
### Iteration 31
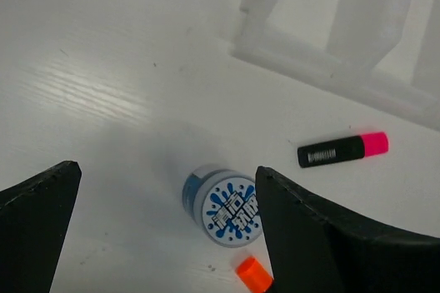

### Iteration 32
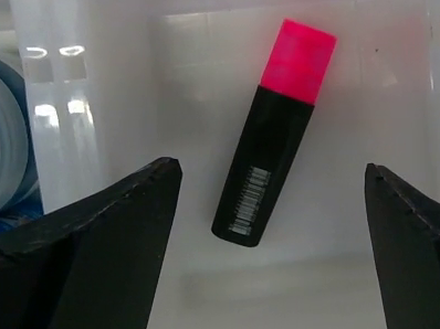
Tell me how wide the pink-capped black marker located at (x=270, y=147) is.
26 millimeters
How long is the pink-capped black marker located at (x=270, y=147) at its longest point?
103 millimeters
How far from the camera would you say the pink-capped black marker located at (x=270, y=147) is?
193 millimeters
